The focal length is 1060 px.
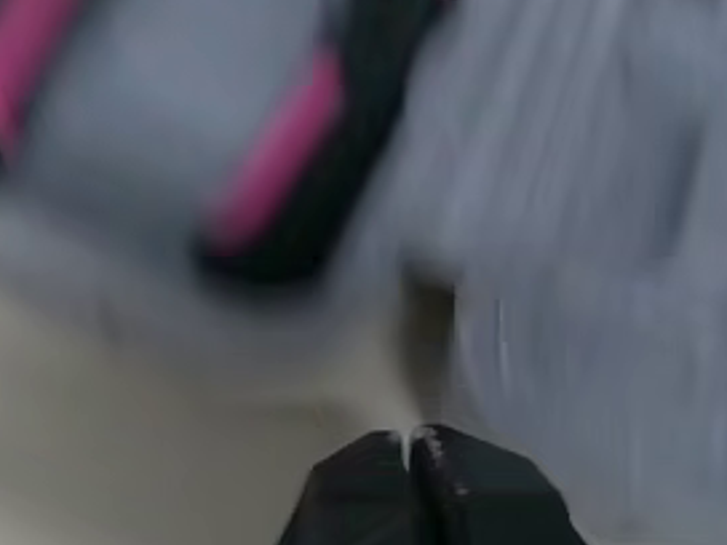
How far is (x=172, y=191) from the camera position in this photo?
5.12 inches

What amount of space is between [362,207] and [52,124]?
40 mm

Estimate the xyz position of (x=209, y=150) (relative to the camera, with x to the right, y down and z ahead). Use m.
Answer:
(-0.020, -0.015, 0.135)

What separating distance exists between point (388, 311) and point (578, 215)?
0.098 ft

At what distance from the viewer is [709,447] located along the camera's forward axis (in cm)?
12.8

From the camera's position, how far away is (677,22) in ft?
0.546

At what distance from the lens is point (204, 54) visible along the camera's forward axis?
0.143 metres

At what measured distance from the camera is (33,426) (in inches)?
4.58

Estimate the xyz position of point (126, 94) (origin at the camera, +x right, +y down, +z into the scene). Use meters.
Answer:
(-0.030, -0.022, 0.136)

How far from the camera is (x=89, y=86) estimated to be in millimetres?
135

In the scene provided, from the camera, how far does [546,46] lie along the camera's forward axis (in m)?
0.157

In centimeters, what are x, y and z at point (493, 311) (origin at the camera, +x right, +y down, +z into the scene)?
(1.6, 0.5, 13.2)

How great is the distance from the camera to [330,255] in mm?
129

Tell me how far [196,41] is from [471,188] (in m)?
0.042

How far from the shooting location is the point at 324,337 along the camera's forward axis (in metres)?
0.125

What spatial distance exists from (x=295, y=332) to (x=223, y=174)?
0.077 ft

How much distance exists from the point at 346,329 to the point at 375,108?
0.031m
